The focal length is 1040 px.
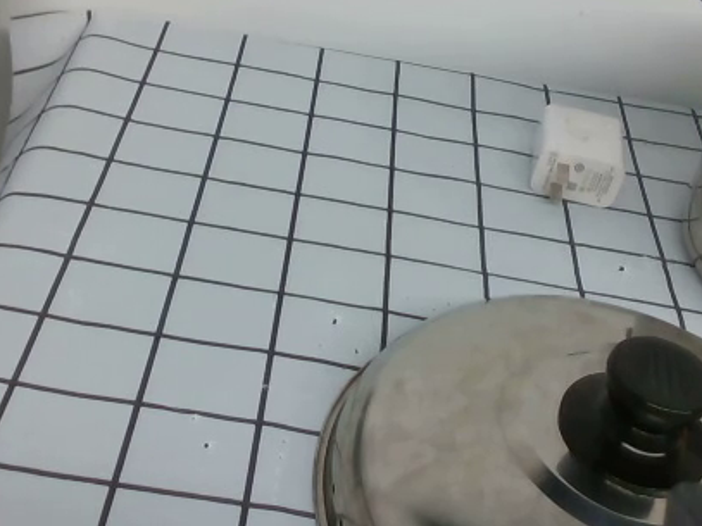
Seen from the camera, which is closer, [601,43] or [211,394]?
[211,394]

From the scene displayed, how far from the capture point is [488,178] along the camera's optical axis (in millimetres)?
605

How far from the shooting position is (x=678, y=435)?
35.2 centimetres

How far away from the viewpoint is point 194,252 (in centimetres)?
50.3

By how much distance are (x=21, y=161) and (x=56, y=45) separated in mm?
153

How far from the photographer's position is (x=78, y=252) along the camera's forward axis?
0.488 metres

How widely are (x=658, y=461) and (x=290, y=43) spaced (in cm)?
43.4

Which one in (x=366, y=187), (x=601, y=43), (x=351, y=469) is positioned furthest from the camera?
(x=601, y=43)

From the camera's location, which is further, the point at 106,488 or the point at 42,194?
the point at 42,194

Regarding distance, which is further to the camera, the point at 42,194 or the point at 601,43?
the point at 601,43

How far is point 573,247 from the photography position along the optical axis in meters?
0.562

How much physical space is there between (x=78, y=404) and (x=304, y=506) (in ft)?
0.329

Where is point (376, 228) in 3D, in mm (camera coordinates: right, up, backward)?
(14, 18, -546)

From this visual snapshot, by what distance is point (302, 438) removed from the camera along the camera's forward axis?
41.9cm

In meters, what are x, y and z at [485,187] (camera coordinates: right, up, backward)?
(0.077, 0.043, -0.597)

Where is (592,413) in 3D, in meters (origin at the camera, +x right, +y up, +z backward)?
(0.084, -0.052, -0.362)

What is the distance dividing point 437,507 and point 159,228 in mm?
230

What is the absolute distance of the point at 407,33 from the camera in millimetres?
703

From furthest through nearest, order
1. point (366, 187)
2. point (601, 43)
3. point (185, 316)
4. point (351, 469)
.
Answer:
1. point (601, 43)
2. point (366, 187)
3. point (185, 316)
4. point (351, 469)

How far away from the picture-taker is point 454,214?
569mm

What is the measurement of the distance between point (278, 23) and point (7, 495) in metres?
0.417

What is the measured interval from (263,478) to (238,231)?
0.160 metres

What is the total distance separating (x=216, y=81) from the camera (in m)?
0.641
